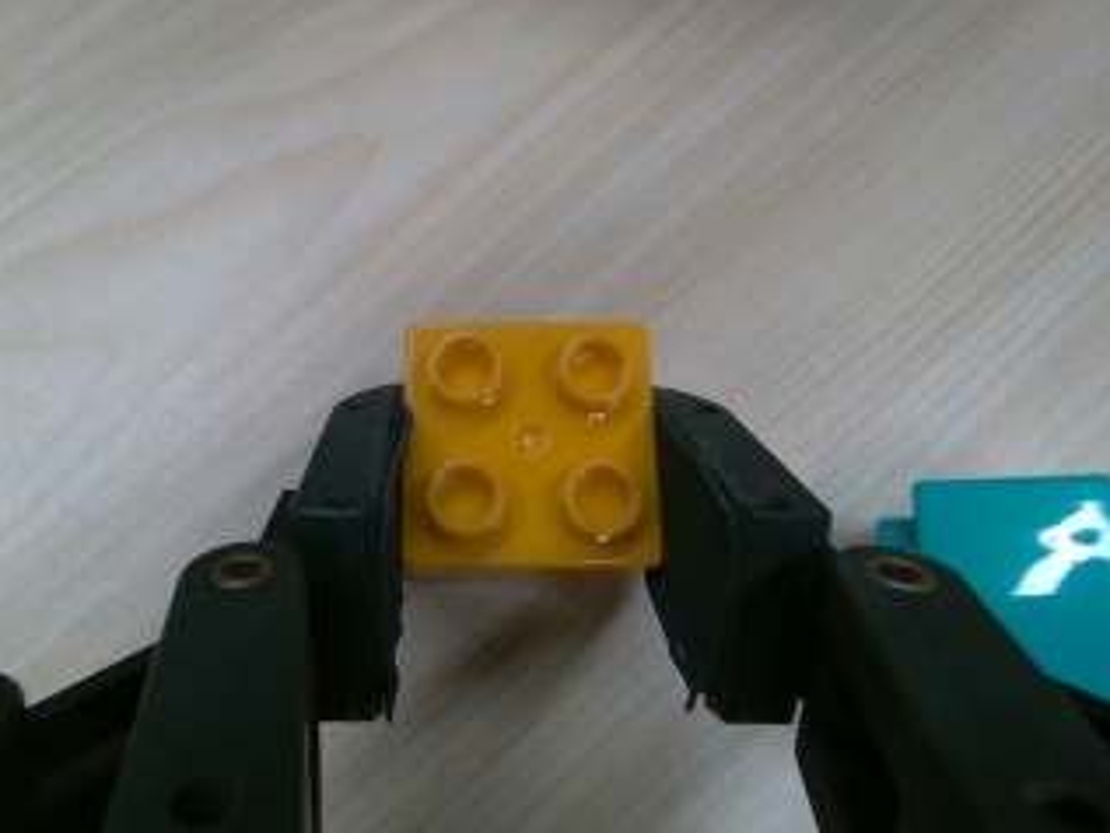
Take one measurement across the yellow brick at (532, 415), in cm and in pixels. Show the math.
Physical size ≈ 2.9 cm
Endpoints: (532, 323), (532, 565)
Apparent size = 565 - 323 = 242 px
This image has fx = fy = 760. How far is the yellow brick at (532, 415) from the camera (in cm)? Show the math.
Depth = focal length · physical size / apparent size = 760 · 2.9 / 242 = 9.1 cm
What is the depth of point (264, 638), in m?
0.062
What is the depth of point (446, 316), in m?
0.127
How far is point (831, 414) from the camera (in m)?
0.122
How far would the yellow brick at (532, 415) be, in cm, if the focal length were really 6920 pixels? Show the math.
Depth = focal length · physical size / apparent size = 6920 · 2.9 / 242 = 82.9 cm
